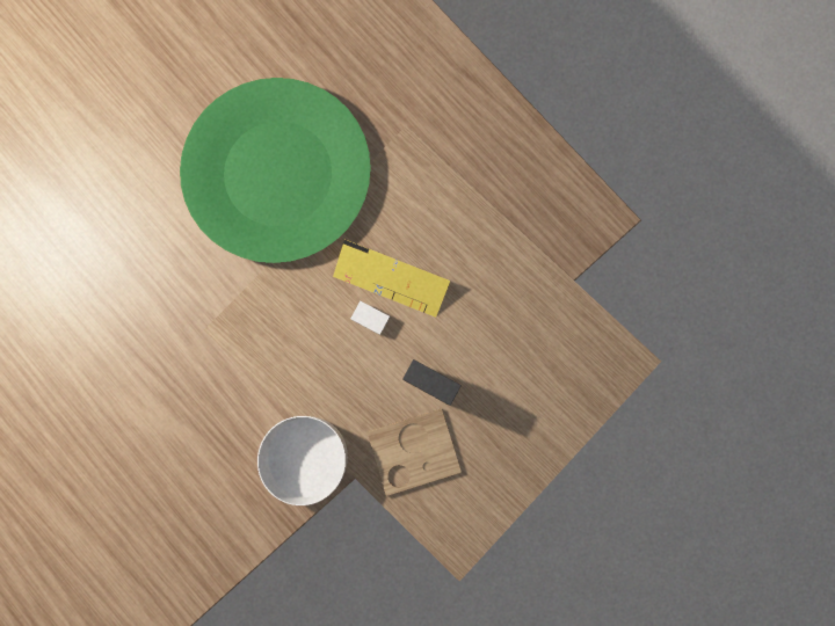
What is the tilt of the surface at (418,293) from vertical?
62°.
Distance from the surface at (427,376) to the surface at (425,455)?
13.2 centimeters.
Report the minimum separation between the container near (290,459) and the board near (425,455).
3.3 centimeters.
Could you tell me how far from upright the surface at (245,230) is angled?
71°.
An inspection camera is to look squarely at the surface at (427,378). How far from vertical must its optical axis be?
0°.
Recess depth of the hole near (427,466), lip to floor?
0.3 centimeters.
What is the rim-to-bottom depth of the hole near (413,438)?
0.4 centimeters.
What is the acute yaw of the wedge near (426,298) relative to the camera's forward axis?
68°.
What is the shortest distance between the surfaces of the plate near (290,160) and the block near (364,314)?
8.8 centimeters.
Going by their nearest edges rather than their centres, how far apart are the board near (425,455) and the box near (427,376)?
0.8 centimeters.
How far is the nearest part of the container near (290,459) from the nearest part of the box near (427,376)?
11.0 centimeters.
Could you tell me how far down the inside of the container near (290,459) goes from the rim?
5.1 centimeters.
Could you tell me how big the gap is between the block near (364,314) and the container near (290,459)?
13.7 centimeters.
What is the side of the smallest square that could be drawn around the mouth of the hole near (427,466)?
1.2 centimeters.
